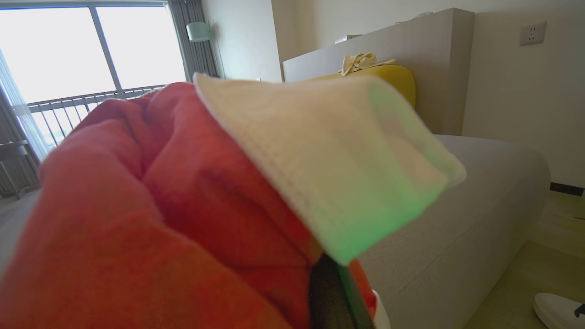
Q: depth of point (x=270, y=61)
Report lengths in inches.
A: 94.3 inches
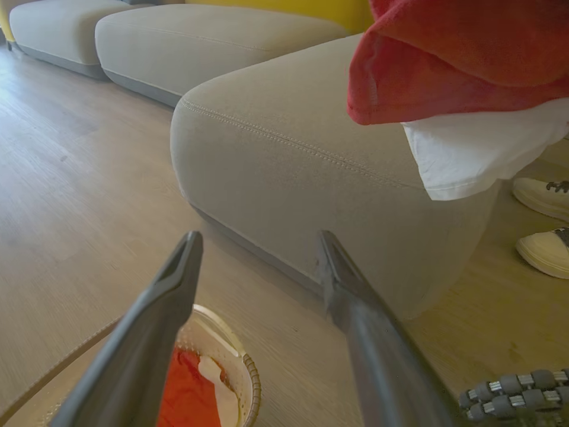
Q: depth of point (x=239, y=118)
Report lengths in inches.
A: 18.7 inches
